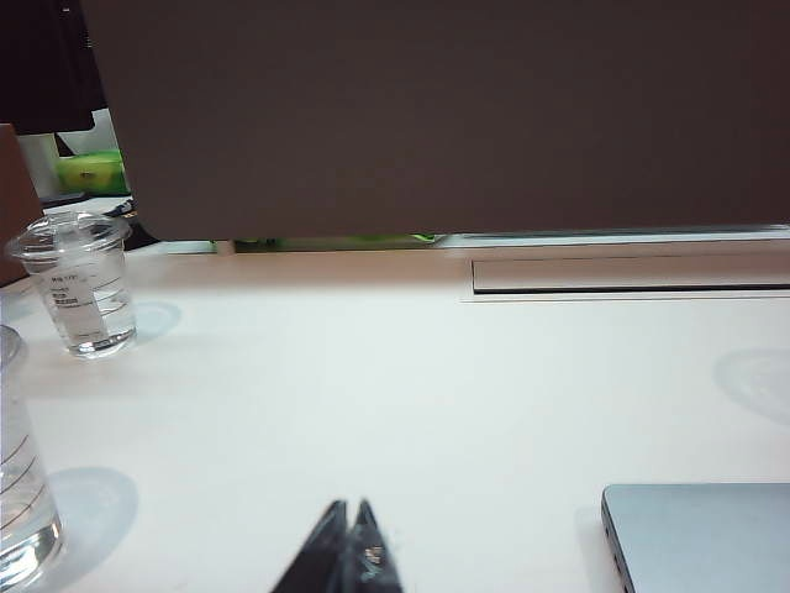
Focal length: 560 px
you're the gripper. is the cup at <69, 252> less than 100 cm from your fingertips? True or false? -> True
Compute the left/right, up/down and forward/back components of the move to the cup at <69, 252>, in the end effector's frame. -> Left 26.0 cm, down 10.5 cm, forward 34.1 cm
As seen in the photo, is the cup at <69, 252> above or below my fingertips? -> Above
